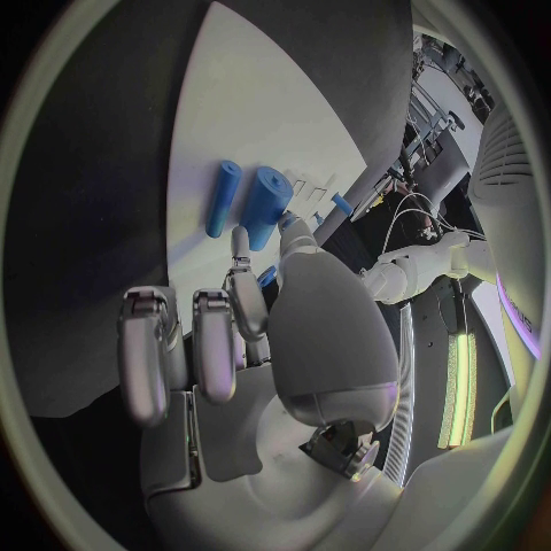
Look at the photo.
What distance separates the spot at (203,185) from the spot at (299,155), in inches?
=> approximately 3.6 inches
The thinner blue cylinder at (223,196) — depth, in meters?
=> approximately 0.092 meters
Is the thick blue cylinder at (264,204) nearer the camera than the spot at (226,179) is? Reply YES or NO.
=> NO
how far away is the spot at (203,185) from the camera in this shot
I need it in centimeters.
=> approximately 9.1 centimeters
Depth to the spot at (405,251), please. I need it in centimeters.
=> approximately 31.3 centimeters
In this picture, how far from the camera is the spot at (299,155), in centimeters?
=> approximately 12.8 centimeters
